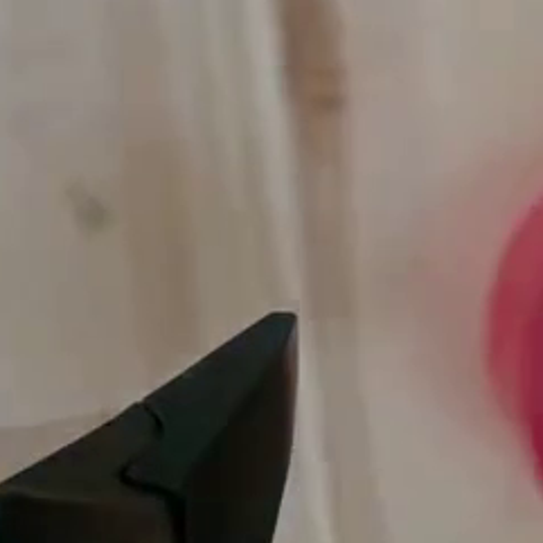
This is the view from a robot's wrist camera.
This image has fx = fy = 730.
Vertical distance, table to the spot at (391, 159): 0.0 centimetres
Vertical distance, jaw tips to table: 8.8 centimetres
